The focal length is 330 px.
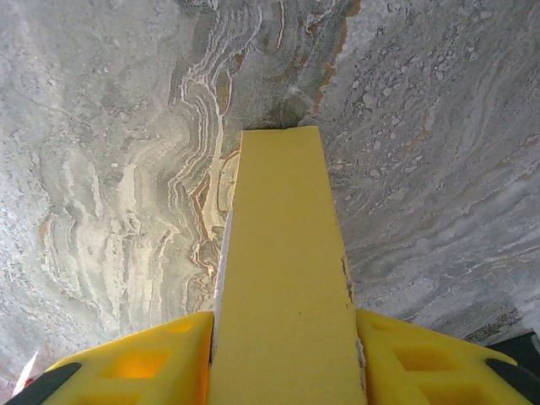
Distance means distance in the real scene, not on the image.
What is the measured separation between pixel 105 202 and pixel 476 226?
0.199 metres

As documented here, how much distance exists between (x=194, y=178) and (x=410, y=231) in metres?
0.123

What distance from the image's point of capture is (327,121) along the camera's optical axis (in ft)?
0.440

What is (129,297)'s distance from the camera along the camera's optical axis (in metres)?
0.208

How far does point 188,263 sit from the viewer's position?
190 mm

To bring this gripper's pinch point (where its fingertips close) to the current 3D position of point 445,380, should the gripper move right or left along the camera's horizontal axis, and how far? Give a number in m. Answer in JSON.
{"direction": "right", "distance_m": 0.029}

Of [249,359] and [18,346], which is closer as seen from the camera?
[249,359]

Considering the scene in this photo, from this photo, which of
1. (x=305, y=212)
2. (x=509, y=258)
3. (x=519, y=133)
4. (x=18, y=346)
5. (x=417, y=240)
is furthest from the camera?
(x=18, y=346)

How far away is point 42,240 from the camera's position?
167 millimetres

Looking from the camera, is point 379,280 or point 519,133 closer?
point 519,133

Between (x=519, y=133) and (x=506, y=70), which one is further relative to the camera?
(x=519, y=133)

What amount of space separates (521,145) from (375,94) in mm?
81

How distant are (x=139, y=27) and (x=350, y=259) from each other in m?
0.160

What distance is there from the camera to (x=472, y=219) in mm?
186

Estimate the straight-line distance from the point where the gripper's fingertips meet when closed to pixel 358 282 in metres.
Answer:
0.139

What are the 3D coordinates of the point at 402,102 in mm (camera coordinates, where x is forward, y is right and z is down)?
(131, 51, -40)

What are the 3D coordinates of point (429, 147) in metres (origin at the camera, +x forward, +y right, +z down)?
(0.147, 0.070, -0.025)

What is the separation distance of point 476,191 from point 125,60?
0.170 m

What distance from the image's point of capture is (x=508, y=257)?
0.215m

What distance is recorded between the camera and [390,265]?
210mm

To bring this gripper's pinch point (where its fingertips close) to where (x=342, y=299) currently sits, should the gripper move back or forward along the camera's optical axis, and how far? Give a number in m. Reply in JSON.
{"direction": "back", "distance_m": 0.021}

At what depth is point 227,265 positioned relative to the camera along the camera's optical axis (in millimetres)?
79

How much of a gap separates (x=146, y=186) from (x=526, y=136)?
6.82 inches

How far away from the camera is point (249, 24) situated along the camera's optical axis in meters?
0.106

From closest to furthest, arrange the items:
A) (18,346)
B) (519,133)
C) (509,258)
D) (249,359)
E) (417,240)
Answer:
(249,359), (519,133), (417,240), (509,258), (18,346)

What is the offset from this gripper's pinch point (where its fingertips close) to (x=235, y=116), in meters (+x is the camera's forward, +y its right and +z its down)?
(0.036, -0.016, -0.068)

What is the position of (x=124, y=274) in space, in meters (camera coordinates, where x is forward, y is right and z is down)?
(0.192, -0.087, 0.042)
